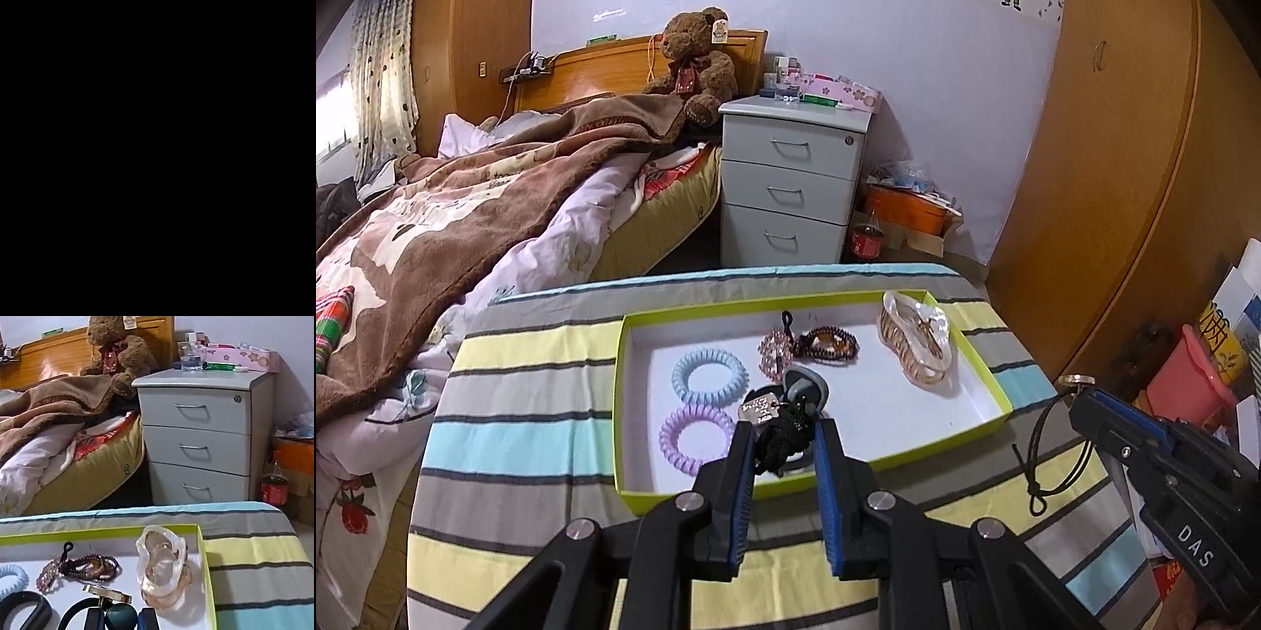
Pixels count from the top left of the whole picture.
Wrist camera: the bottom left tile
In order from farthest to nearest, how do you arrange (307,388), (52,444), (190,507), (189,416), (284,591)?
(307,388)
(189,416)
(52,444)
(190,507)
(284,591)

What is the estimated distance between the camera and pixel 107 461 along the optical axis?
102.3 centimetres

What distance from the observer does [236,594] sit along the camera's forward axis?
266 mm

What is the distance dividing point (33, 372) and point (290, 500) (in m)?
1.684

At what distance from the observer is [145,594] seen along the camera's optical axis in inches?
9.58

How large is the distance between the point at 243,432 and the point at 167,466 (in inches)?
12.47

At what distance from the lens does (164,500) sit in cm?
120.0

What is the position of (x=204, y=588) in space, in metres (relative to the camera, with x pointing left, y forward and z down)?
(-0.046, 0.273, 0.105)

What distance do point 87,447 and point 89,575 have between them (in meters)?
0.753

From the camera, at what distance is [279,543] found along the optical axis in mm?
327

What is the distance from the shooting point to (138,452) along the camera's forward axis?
44.41 inches

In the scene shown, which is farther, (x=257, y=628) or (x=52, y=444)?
(x=52, y=444)

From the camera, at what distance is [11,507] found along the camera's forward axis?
26.98 inches

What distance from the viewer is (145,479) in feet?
4.118

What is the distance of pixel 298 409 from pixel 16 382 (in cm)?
177.2

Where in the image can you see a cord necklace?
(114, 605)

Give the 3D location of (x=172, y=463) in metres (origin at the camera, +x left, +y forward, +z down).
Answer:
(-0.057, 1.109, -0.034)

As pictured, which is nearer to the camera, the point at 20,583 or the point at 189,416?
the point at 20,583
